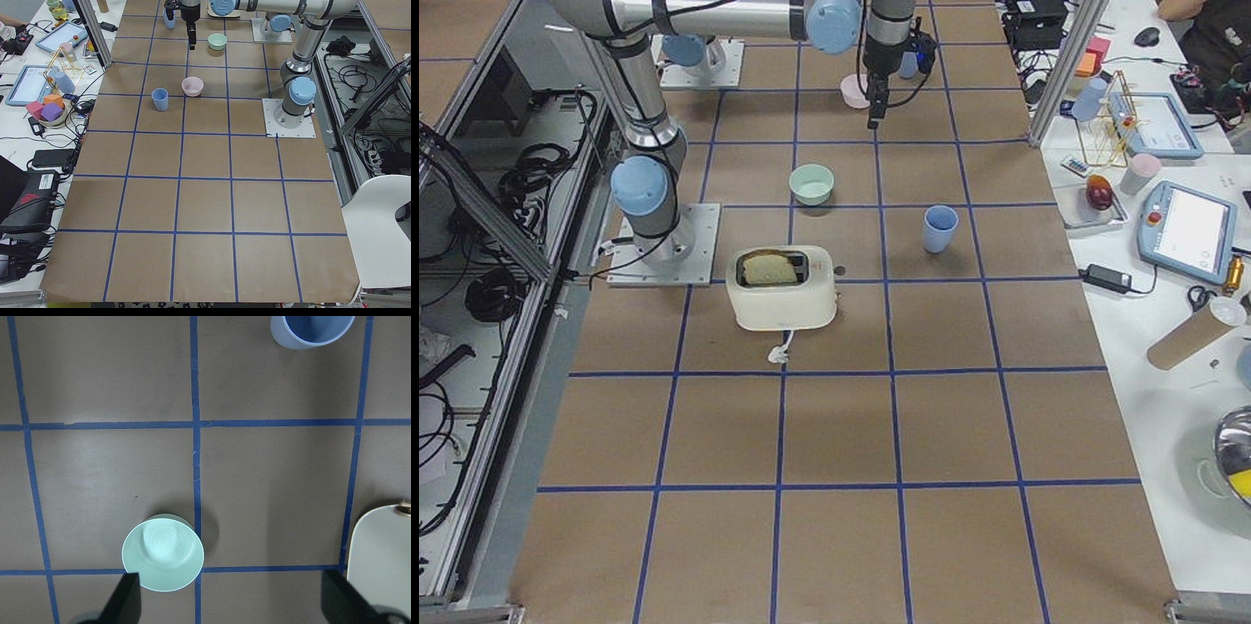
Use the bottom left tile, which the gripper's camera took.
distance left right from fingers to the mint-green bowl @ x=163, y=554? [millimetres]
Probably 83 millimeters left.
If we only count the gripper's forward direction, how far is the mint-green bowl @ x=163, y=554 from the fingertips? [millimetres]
311 millimeters from the fingertips.
